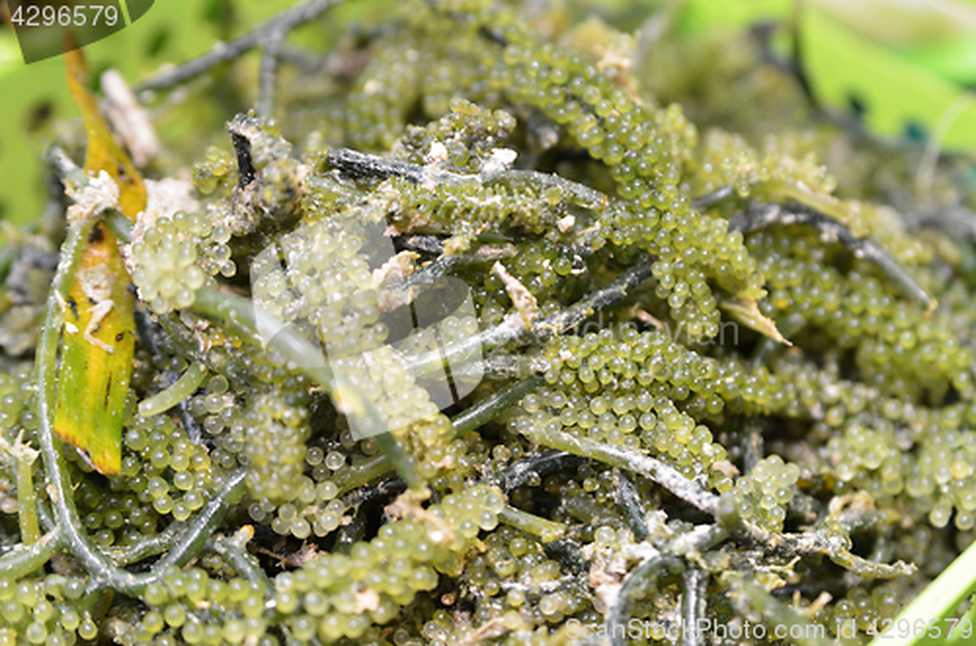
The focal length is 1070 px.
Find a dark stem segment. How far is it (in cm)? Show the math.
Pixel: (451, 178)
Edges: (326, 161), (606, 196)
Span in pixels = √((606 − 326)² + (196 − 161)²) = 282 px
Actual span ≈ 3.6 cm
Distance = focal length × actual span ÷ span in pixels = 1070 × 3.6 ÷ 282 = 13.7 cm
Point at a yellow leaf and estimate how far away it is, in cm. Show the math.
Pixel: (98, 305)
Edges: (79, 51), (98, 469)
Span in pixels = √((98 − 79)² + (469 − 51)²) = 418 px
Actual span ≈ 5.3 cm
Distance = focal length × actual span ÷ span in pixels = 1070 × 5.3 ÷ 418 = 13.6 cm
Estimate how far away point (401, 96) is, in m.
0.164
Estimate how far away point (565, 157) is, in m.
0.158
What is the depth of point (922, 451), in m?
0.151
